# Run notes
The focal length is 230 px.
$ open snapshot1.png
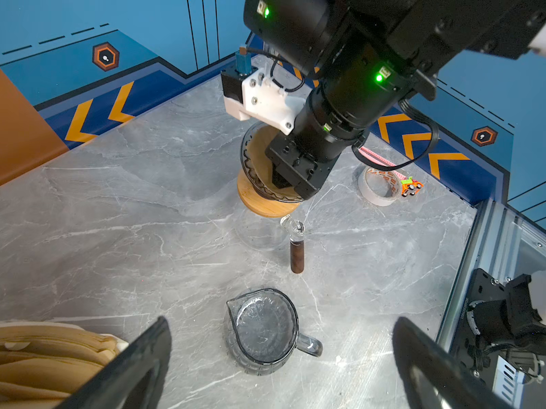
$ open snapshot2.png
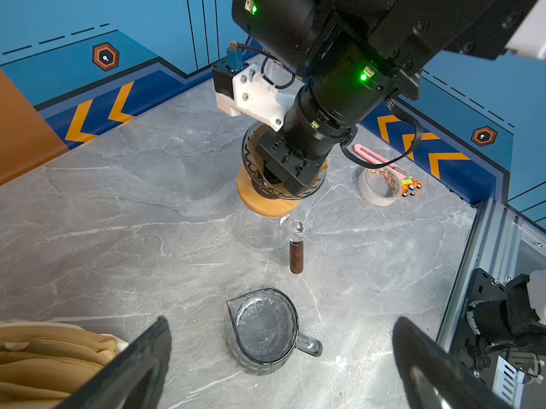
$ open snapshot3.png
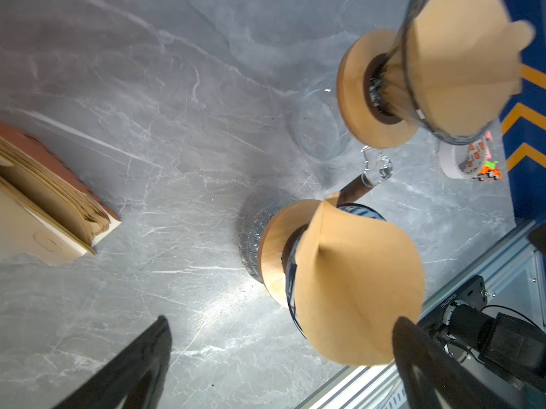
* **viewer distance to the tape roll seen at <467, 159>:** 42.3 centimetres
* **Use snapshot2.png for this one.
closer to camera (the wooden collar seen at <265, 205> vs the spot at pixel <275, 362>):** the spot at pixel <275, 362>
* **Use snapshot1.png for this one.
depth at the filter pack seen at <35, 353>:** 24.9 centimetres
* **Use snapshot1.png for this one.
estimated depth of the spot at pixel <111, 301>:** 35.1 centimetres
